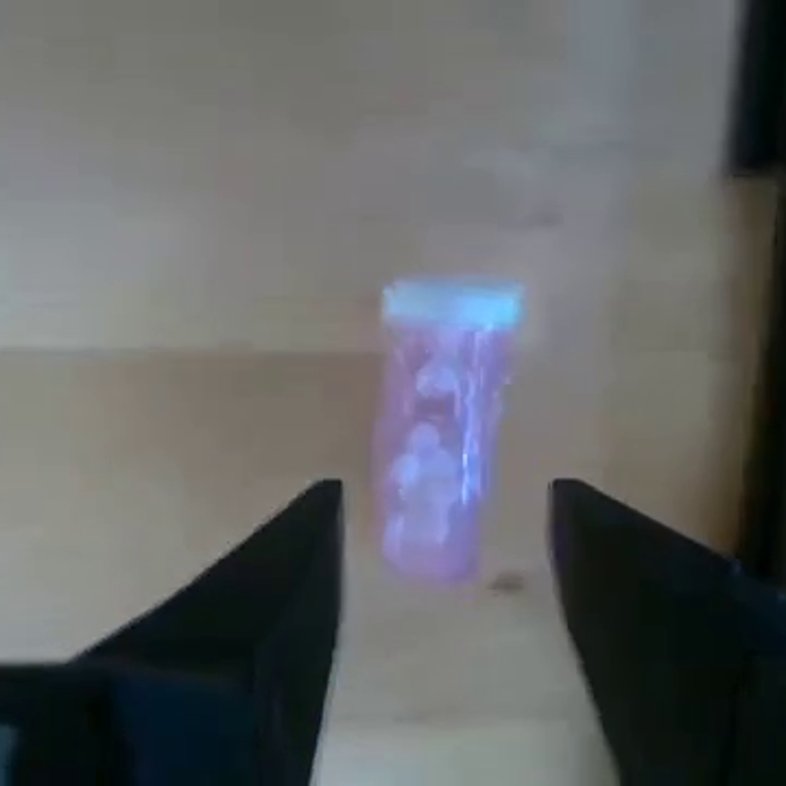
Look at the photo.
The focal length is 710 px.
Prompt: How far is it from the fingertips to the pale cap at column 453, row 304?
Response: The pale cap at column 453, row 304 is 56 mm away.

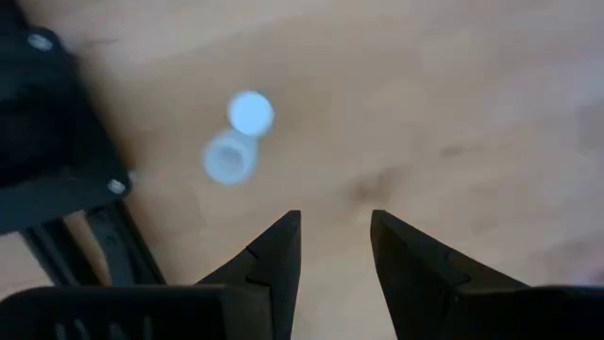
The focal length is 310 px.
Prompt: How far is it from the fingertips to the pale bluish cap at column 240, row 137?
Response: The pale bluish cap at column 240, row 137 is 112 mm away.

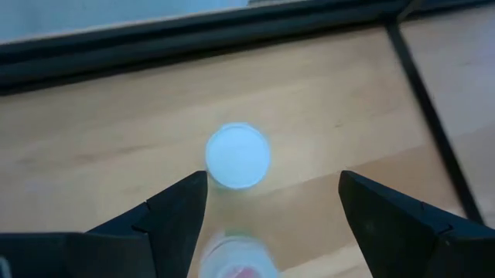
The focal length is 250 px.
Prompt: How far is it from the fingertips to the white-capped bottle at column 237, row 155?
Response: The white-capped bottle at column 237, row 155 is 23 mm away.

